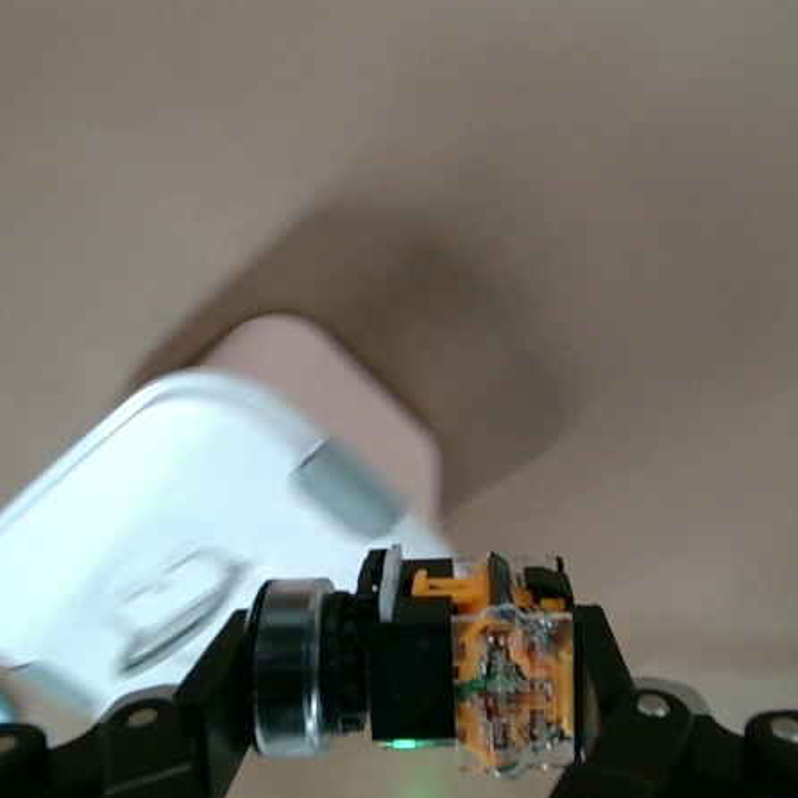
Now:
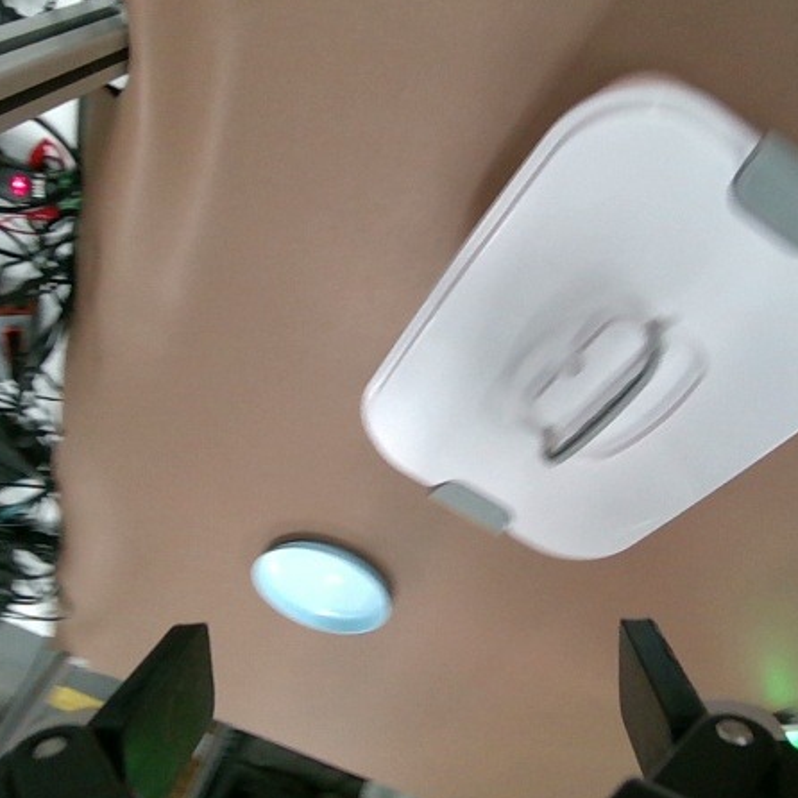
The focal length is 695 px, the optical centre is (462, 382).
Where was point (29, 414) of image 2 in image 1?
out of view
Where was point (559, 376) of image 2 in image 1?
[147, 589]
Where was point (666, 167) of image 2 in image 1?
[239, 447]
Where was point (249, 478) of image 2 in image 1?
out of view
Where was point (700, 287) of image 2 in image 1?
[273, 543]
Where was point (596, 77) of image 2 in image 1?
[255, 304]
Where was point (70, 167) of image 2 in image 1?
out of view
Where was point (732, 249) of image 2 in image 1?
[298, 521]
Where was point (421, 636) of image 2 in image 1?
hidden
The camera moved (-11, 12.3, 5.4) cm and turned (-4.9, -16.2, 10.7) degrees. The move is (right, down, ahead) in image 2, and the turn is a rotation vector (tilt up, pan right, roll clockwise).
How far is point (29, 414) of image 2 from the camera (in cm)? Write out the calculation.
In image 1: out of view, so can't triangulate
Depth ≈ 84.9 cm
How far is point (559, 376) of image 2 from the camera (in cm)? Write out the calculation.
In image 1: (147, 589)
Lens distortion: small
Corrected for the turn = (147, 589) rotated by (4.9, 16.2, -10.7) degrees = (399, 545)
Parallax in y = 545 - 376 = 169 px
Pixels from centre = 545 - 382 = 163 px
Depth = (focal length × move down - pixels from centre × move ahead) / parallax = (695 × 12.3 - 163 × 5.4) / 169 = (8548.5 - 880.2) / 169 = 7668.3 / 169 = 45.4 cm
